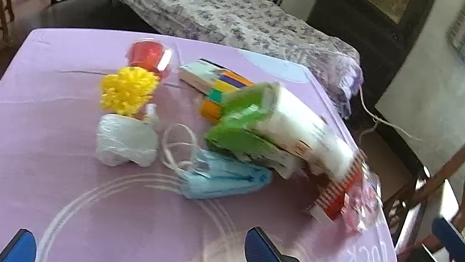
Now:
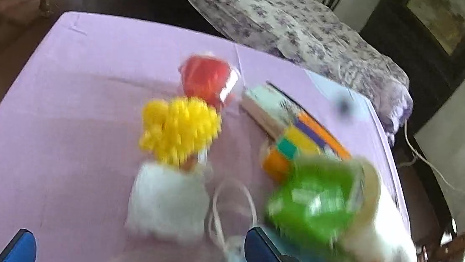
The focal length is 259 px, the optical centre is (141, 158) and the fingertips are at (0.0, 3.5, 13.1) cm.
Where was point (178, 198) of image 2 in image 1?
[133, 133]
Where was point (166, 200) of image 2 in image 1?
[123, 134]
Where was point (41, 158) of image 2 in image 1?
[23, 129]
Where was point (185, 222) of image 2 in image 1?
[141, 149]
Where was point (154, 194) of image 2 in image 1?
[113, 130]
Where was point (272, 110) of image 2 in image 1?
[203, 75]
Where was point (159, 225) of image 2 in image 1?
[119, 150]
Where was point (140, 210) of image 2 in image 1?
[103, 140]
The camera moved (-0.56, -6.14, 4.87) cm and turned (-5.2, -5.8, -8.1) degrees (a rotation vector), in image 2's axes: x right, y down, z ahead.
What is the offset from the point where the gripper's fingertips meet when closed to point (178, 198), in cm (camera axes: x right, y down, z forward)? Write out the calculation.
Same point in image 1: (133, 133)
Lens distortion: small
Without the rotation = (133, 133) rotated by (5.2, 5.8, 8.1) degrees = (165, 110)
Shift in y = 110 − 198 = -88 px
Pixels from centre = 110 − 158 = -48 px
Depth = (focal length × move down − pixels from centre × move ahead) / shift = (259 × (-6.14) − (-48) × 4.87) / (-88) = (-1590.26 − (-233.76)) / (-88) = -1356.5 / (-88) = 15.4 cm
Right of the camera = (x − centre x) × depth / focal length = (178 − 141) × 15.4 / 259 = 2.2 cm
Down from the camera = (y − centre y) × depth / focal length = (198 − 158) × 15.4 / 259 = 2.4 cm
From the fingertips = (right, down, depth) − fingertips = (2.2, 2.4, 15.4) − (0.0, 3.5, 13.1) = (2.2, -1.1, 2.3) cm
Is that point where the fingertips would close? no
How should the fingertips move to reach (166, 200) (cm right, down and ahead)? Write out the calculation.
Same point in image 1: (123, 134)
Lens distortion: small
Without the rotation = (123, 134) rotated by (5.2, 5.8, 8.1) degrees = (154, 110)
Shift in y = 110 − 200 = -90 px
Pixels from centre = 110 − 158 = -48 px
Depth = (focal length × move down − pixels from centre × move ahead) / shift = (259 × (-6.14) − (-48) × 4.87) / (-90) = (-1590.26 − (-233.76)) / (-90) = -1356.5 / (-90) = 15.1 cm
Right of the camera = (x − centre x) × depth / focal length = (166 − 141) × 15.1 / 259 = 1.5 cm
Down from the camera = (y − centre y) × depth / focal length = (200 − 158) × 15.1 / 259 = 2.4 cm
From the fingertips = (right, down, depth) − fingertips = (1.5, 2.4, 15.1) − (0.0, 3.5, 13.1) = (1.5, -1.1, 2.0) cm
Is that point where the fingertips would close? no
